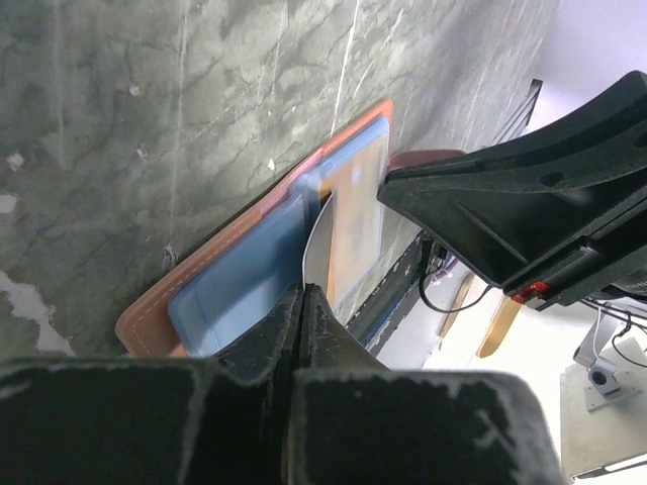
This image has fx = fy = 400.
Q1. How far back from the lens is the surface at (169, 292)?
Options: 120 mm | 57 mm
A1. 120 mm

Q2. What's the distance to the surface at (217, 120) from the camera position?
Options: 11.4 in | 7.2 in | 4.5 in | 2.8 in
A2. 4.5 in

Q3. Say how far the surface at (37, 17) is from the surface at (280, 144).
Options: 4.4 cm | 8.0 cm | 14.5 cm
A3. 8.0 cm

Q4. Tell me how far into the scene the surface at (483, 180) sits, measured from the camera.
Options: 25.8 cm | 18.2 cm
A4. 18.2 cm

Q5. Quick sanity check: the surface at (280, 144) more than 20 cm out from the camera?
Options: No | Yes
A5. No

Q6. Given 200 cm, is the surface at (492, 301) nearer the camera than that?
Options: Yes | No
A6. Yes

